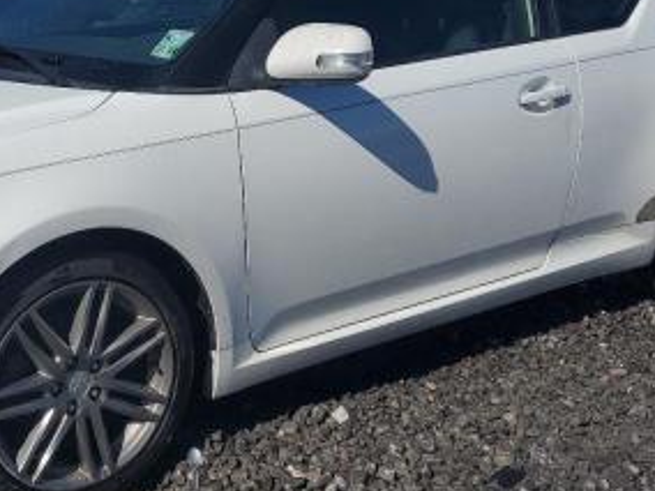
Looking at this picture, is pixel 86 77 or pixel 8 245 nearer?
pixel 8 245

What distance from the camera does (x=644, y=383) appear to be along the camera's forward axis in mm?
4264

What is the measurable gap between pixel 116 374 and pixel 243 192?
2.01 feet

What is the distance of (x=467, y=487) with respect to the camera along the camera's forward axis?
11.3 ft

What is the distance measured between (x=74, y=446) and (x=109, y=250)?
574 millimetres

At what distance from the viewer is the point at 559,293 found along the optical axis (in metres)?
5.19

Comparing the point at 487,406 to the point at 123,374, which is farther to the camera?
the point at 487,406

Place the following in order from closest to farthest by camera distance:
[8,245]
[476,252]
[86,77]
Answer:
[8,245] → [86,77] → [476,252]

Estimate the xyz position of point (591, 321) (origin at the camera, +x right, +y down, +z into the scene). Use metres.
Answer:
(1.04, 0.30, 4.84)

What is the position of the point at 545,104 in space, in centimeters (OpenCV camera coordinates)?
(72, -47, 406)

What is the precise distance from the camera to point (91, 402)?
3098 millimetres

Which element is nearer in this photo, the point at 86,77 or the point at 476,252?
the point at 86,77

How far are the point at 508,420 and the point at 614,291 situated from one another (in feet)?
5.00

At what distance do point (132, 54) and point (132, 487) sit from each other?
125 cm

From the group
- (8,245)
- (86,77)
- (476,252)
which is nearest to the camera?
(8,245)

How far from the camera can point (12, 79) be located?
334 centimetres

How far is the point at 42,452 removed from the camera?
3027 mm

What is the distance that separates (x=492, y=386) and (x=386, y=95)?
1.16m

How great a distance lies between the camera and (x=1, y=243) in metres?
2.76

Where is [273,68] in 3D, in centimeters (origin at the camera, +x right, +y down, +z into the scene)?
(-15, -49, 326)

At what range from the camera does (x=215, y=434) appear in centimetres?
363

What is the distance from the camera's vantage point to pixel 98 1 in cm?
379

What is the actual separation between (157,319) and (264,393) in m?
0.89
